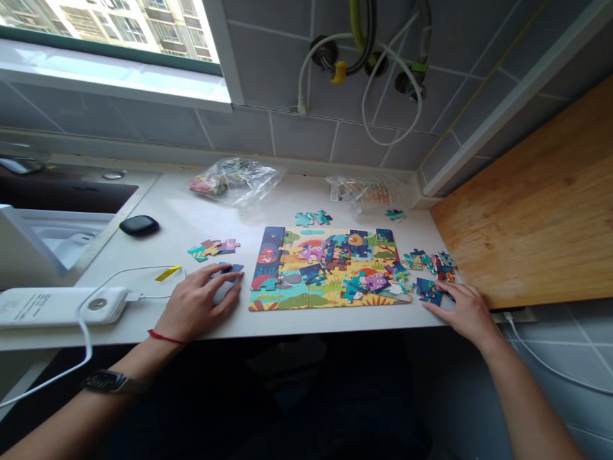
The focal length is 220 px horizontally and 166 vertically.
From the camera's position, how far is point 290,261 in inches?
18.90

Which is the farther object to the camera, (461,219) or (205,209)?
(205,209)

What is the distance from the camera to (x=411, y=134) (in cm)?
48.8

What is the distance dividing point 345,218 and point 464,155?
0.330m

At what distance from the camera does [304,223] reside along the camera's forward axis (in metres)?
0.545

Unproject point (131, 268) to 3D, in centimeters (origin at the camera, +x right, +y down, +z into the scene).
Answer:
(-30.6, 9.1, 46.7)

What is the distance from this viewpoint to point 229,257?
0.488 metres

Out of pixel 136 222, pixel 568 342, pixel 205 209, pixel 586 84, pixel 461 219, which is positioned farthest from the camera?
pixel 205 209

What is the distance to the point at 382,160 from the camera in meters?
0.582

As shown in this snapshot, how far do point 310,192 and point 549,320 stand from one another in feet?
2.079

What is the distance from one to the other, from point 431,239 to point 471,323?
27.3 cm

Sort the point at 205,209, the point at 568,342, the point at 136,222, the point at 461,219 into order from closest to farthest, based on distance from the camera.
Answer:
the point at 568,342 → the point at 461,219 → the point at 136,222 → the point at 205,209

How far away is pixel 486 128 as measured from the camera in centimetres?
33.3

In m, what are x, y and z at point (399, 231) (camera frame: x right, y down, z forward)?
(0.246, 0.004, 0.535)

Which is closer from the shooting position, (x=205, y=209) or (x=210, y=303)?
(x=210, y=303)

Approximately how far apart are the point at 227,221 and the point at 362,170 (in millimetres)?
405

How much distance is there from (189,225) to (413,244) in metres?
0.525

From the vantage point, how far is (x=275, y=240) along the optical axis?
511mm

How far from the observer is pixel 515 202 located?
1.089ft

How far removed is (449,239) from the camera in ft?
1.621

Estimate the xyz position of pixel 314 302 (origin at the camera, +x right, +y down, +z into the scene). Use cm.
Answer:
(1.9, 18.3, 42.5)

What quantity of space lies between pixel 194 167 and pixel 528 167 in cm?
76.9

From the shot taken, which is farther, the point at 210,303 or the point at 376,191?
the point at 376,191
